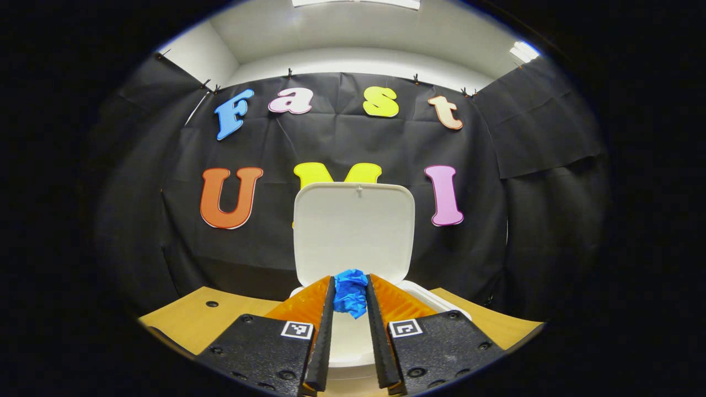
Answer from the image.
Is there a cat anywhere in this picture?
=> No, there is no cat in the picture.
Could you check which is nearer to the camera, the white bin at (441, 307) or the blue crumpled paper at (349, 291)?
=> The blue crumpled paper
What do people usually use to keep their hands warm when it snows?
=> Gloves or mittens
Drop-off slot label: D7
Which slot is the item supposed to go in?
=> It should go in slot D7.
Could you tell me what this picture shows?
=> A gripper holds a crumpled blue item over an open white container, with colorful letters on a black cloth backdrop behind it.
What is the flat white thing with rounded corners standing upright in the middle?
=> It looks like the open lid of a white container.
